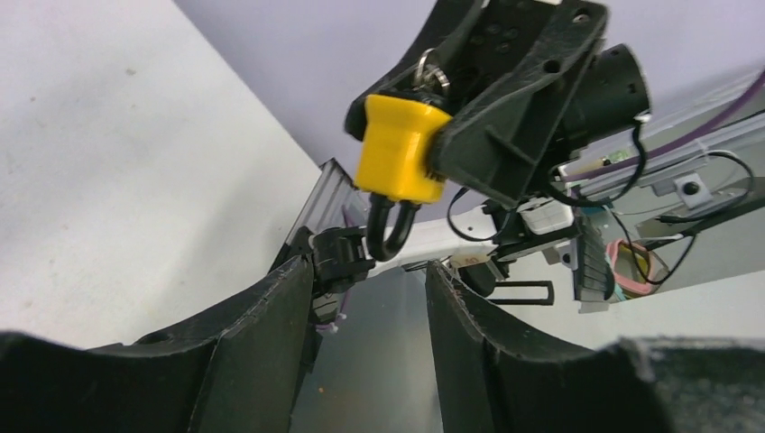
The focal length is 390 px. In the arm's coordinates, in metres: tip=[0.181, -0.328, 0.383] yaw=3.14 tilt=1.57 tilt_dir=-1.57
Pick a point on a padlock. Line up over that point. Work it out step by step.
Padlock: pixel (400, 149)
Spot straight below the gripper: (22, 408)
Offset right in the image ~ -0.024 m (measured parallel to the ground, though from here the point appears right of the landing spot)
Offset up in the image ~ 0.022 m
Image right, in the arm's axes = (cos(yaw), sin(yaw)) = (cos(3.14), sin(3.14)) = (-1.000, 0.002)
Image up, in the arm's axes = (-sin(yaw), cos(yaw)) = (-0.002, -1.000)
Move = offset right * image right + offset up * image up = -0.024 * (-1.000, 0.002) + 0.022 * (-0.002, -1.000) = (0.024, -0.022) m
Goal = tip + move = (0.181, -0.328) + (0.024, -0.022) = (0.205, -0.350) m
Length of the move = sqrt(0.024**2 + (-0.022)**2) = 0.033 m
Lined up before the move (within 0.02 m)? 0.033 >= 0.02, so no
